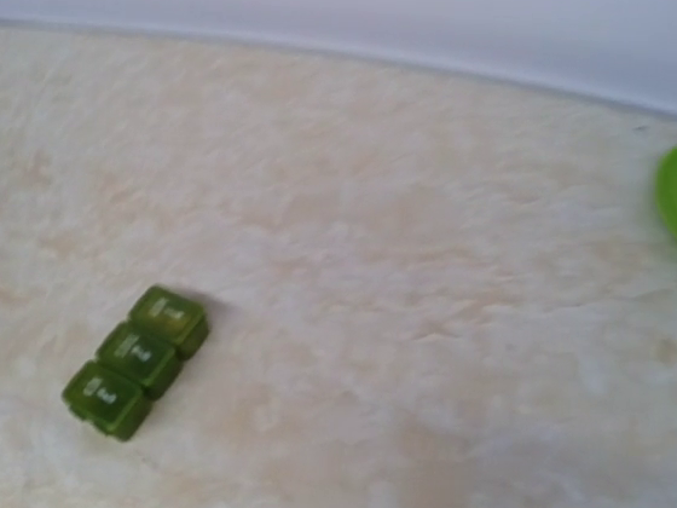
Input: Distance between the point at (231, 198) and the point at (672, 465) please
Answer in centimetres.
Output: Best guess: 32.5 cm.
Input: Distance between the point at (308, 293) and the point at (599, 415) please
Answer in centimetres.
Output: Best guess: 18.2 cm.
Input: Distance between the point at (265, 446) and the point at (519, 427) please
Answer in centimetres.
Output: Best guess: 13.4 cm.
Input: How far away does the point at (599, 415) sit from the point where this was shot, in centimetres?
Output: The camera is 31.4 cm from the point at (599, 415).
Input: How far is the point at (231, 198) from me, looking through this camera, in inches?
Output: Depth: 17.1 in.
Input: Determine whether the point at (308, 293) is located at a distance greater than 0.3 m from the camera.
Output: Yes.
